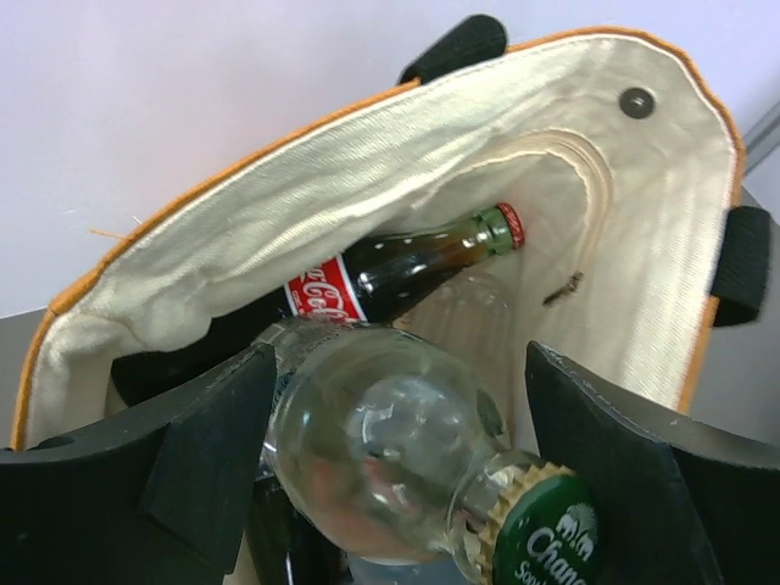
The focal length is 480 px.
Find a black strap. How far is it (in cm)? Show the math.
Position in the image: (475, 42)
Edges: (412, 62), (504, 29)
Size in the image = sqrt((504 - 412)^2 + (62 - 29)^2) = 98 px
Physical size: about 3.0 cm
Depth = focal length * physical size / size in the image = 480 * 3.0 / 98 = 14.7 cm
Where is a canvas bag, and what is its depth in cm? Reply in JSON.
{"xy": [594, 128], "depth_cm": 20.5}
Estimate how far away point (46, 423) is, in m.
0.111
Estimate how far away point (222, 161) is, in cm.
32.2
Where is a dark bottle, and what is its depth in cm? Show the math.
Position in the image: (374, 280)
Edges: (126, 403), (514, 212)
Size in the image = sqrt((514 - 126)^2 + (403 - 212)^2) = 432 px
Physical size: about 23.9 cm
Depth = focal length * physical size / size in the image = 480 * 23.9 / 432 = 26.6 cm
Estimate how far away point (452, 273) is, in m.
0.282
